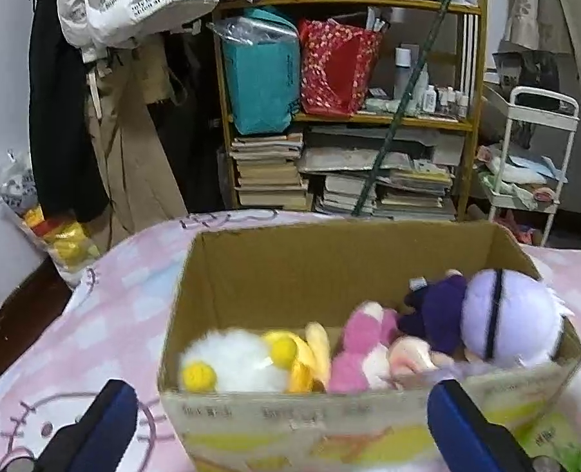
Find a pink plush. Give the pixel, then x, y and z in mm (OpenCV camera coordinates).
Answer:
[366,344], at (53, 75, 265)

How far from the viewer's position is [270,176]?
1105 mm

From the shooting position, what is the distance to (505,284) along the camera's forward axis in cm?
21.3

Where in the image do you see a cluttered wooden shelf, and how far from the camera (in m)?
[353,107], 0.999 m

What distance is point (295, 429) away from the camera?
190 millimetres

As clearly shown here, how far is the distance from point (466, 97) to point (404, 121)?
0.21 meters

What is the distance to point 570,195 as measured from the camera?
4.060 ft

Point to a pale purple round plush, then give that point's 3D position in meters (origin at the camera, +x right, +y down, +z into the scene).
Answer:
[508,317], at (0.126, 0.044, 0.201)

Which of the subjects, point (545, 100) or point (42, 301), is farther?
point (42, 301)

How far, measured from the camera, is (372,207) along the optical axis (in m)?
1.15

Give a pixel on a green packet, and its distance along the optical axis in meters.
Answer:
(562, 445), 0.205 meters

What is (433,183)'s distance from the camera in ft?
3.54

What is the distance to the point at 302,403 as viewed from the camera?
6.88 inches

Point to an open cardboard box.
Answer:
[326, 255]

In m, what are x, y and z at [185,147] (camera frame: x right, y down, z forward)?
(-0.302, -0.260, 1.112)

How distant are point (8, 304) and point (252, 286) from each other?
3.441 feet

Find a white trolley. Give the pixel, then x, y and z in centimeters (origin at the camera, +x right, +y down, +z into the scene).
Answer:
[534, 158], at (67.2, -23.1, 93.9)

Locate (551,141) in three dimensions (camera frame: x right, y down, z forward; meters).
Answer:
(0.798, -0.309, 1.011)

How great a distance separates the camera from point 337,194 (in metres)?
1.12

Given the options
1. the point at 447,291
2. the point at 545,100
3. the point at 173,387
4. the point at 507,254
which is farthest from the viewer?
the point at 545,100

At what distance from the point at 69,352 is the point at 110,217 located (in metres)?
0.76

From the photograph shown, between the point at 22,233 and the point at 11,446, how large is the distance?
37.87 inches
